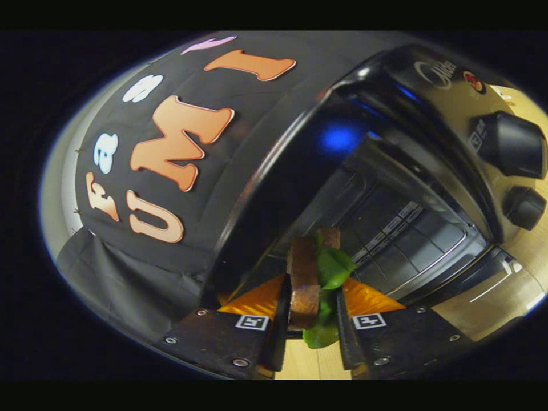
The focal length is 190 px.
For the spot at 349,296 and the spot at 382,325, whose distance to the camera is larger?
the spot at 349,296
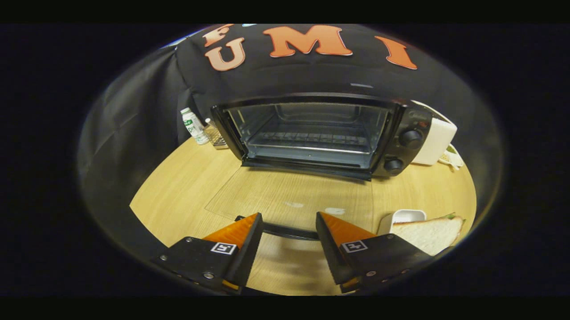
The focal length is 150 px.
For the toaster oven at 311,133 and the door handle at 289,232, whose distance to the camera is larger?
the toaster oven
